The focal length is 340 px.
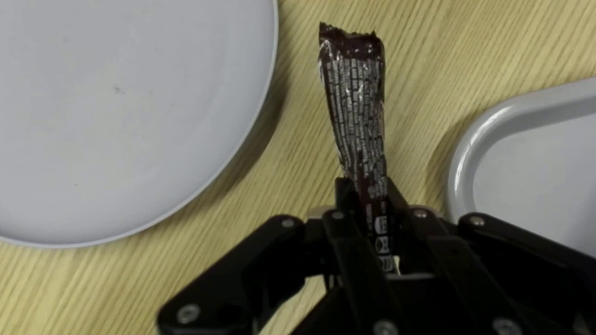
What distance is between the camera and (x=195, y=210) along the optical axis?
21.5 cm

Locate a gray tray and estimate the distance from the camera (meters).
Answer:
[535, 177], 0.211 meters

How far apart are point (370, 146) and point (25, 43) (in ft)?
0.767

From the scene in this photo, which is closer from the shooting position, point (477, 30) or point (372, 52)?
point (372, 52)

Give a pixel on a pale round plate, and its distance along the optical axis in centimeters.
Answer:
[117, 117], 21.8 centimeters

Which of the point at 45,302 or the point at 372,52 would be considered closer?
the point at 372,52

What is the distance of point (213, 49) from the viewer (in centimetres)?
21.8

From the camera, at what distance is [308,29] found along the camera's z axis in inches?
8.65

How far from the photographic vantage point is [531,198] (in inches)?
8.26

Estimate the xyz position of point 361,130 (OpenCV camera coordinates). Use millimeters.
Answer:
(28, -17, 155)

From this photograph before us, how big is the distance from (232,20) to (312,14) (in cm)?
5.1

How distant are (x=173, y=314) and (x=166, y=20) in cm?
19.8

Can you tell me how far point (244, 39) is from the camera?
216 mm

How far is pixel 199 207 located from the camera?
0.706 ft

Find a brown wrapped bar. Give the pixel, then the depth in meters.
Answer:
[356,107], 0.155 meters

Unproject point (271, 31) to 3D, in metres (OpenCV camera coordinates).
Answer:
(-0.018, -0.084, 0.211)

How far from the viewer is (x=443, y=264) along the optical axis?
95 millimetres

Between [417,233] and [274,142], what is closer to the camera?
[417,233]

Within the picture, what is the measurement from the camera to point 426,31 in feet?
0.712

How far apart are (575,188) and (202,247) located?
233 mm
